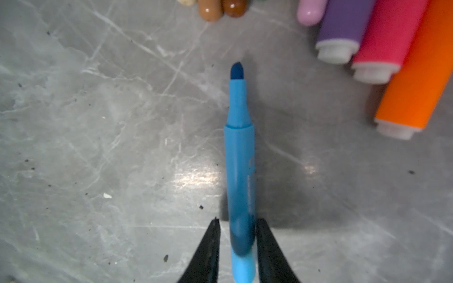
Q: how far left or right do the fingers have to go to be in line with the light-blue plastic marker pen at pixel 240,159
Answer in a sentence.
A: To line the gripper up with the light-blue plastic marker pen at pixel 240,159, it needs to move 0.3 cm to the right.
